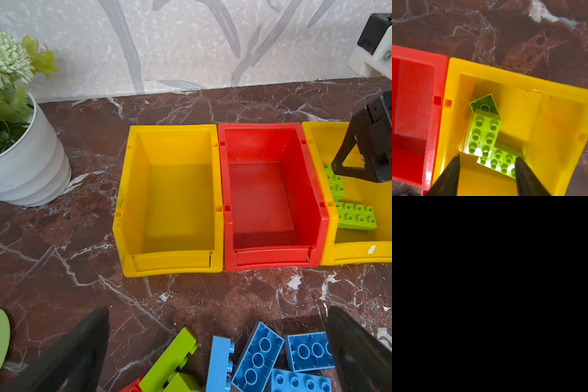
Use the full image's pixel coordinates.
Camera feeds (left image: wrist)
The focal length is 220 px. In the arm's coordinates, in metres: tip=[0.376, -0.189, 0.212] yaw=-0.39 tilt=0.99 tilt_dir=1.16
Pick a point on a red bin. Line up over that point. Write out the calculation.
Red bin: at (273, 129)
Spot straight below the gripper: (209, 327)
Offset right in the image: about 0.087 m
Offset up in the image: about 0.228 m
Image right, in the arm's axes = (cos(yaw), sin(yaw)) = (cos(-0.39), sin(-0.39)) = (0.925, -0.380)
Image up, in the arm's axes = (-sin(yaw), cos(yaw)) = (0.380, 0.925)
Move = offset right * image right + offset up * image up = 0.087 * (0.925, -0.380) + 0.228 * (0.380, 0.925) = (0.167, 0.178) m
New position = tip + move = (0.376, -0.189) + (0.167, 0.178) = (0.543, -0.011) m
Length of the move = sqrt(0.167^2 + 0.178^2) = 0.244 m
Lined up to begin with (within 0.02 m)? 0.244 >= 0.02, so no
